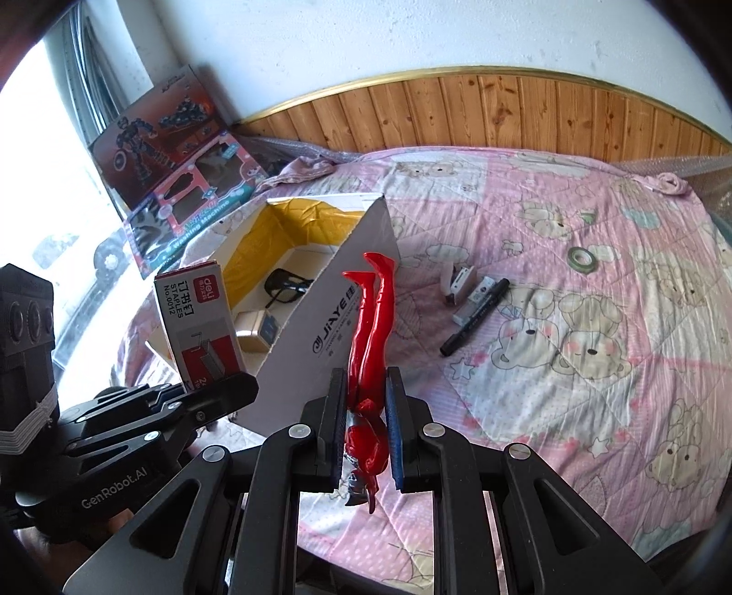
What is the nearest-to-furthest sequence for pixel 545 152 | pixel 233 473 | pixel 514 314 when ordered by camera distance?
pixel 233 473, pixel 514 314, pixel 545 152

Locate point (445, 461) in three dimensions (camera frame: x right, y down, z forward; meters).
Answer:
(0.022, 0.043, 0.066)

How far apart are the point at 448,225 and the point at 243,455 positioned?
1.504 feet

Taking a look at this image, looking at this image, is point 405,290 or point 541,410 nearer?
point 541,410

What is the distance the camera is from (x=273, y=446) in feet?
0.234

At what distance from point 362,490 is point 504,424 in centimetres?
19.4

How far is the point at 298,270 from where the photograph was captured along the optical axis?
48.3 cm

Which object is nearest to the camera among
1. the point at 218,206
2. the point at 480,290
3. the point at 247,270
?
the point at 480,290

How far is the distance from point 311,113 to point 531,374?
827 mm

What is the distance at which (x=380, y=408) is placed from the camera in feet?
0.375

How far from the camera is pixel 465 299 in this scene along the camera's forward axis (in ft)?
1.144

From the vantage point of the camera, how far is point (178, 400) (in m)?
0.109

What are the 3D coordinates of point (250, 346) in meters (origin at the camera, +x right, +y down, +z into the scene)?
(-0.160, 0.062, 0.377)

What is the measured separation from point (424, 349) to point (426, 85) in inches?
23.83

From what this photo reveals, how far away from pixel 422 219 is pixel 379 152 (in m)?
0.354

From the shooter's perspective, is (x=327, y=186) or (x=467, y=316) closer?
(x=467, y=316)

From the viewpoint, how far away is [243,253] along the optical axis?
0.430 metres

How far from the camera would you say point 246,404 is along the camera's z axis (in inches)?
5.31

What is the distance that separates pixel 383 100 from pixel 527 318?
62.3 centimetres

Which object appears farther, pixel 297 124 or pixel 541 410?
pixel 297 124

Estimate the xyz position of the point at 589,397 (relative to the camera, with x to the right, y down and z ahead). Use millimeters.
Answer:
(242, 100, 216)

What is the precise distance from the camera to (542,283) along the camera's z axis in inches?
12.84

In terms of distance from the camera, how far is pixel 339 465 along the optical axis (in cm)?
7.3
